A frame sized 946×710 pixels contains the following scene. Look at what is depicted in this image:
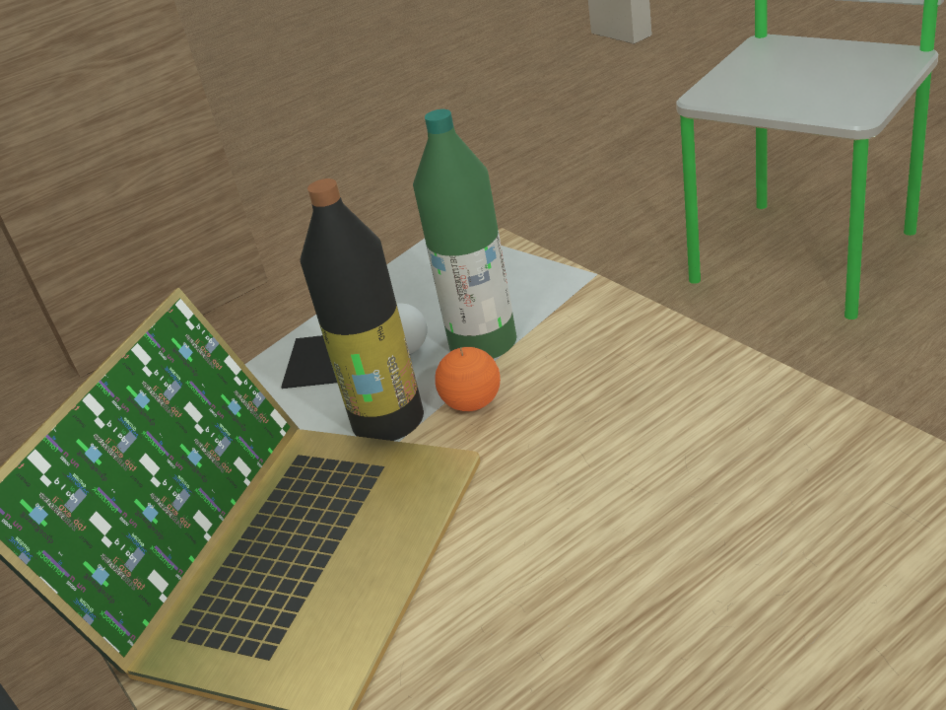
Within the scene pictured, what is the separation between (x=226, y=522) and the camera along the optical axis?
3.662 feet

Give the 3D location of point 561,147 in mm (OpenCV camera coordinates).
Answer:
(272, -641, 3218)

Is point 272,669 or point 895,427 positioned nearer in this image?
point 272,669

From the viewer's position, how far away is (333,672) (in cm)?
94.0

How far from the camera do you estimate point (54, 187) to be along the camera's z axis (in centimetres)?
239.8

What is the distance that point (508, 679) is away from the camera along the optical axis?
91.6 cm

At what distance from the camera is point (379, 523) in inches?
42.63

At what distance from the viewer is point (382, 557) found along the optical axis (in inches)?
41.06

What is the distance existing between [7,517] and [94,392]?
0.505 ft

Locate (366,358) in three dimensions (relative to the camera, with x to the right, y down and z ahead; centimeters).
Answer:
(-11.6, 0.4, 113.3)

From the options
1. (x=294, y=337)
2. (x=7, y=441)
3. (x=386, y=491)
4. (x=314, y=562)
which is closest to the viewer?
(x=314, y=562)

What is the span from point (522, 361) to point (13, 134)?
1557mm

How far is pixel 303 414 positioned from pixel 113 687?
33.51 inches

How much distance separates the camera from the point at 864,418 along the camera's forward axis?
1104 millimetres

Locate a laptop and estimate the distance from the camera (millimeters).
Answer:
(222, 526), 1111 millimeters

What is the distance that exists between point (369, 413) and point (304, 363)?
0.209m

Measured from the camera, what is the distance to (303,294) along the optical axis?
2.772 meters

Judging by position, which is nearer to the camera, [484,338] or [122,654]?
[122,654]
